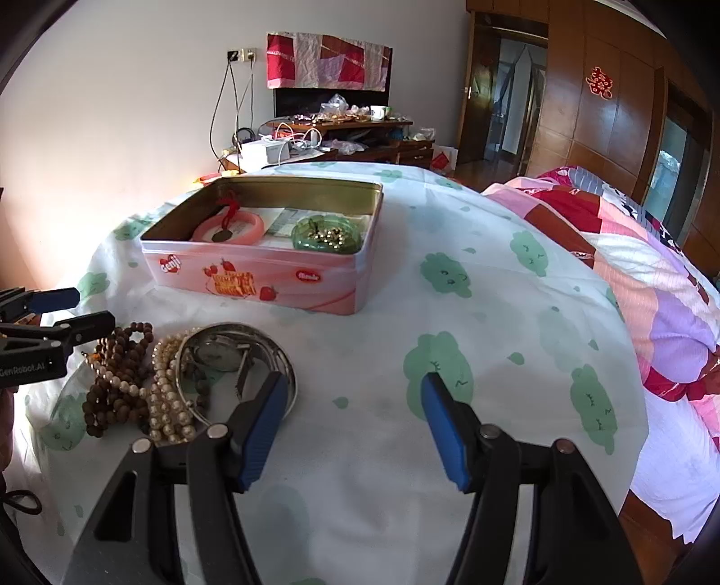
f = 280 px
Measured from the camera, pixel <433, 109> is 206 centimetres away.
From the lens, pixel <321, 465> is about 12 centimetres away.
The 3D distance between pixel <396, 326> and pixel <321, 465> comes to 10 centimetres.
Pixel <396, 326> is at a depth of 18 centimetres.
